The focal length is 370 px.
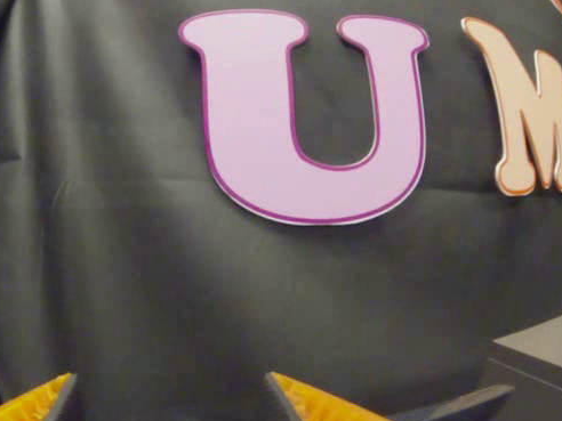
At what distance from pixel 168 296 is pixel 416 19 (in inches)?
19.01

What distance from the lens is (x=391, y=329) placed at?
390 millimetres

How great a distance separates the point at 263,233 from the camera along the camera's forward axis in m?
0.36

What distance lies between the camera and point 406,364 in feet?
1.29

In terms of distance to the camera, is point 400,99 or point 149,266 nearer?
point 149,266

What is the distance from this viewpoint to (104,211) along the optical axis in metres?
0.33

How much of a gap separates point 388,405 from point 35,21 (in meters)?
0.66

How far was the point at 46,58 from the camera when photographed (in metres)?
0.30

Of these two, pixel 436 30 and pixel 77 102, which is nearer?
pixel 77 102

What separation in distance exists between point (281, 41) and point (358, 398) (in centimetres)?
45.7

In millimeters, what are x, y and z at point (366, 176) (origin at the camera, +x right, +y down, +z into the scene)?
(89, -40, 381)

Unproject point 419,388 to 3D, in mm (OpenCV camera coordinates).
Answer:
(190, 242, 397)

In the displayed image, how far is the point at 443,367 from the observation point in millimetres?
404

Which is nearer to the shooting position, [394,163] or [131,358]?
[131,358]

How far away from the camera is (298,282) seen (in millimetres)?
370

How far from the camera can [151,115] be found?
1.126 feet

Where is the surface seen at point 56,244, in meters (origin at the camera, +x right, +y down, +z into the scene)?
(-0.209, 0.036, 0.306)

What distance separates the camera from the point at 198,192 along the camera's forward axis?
35.1cm

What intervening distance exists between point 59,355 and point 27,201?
184mm

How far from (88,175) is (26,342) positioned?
20.6 cm

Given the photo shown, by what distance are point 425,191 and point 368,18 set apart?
0.23m
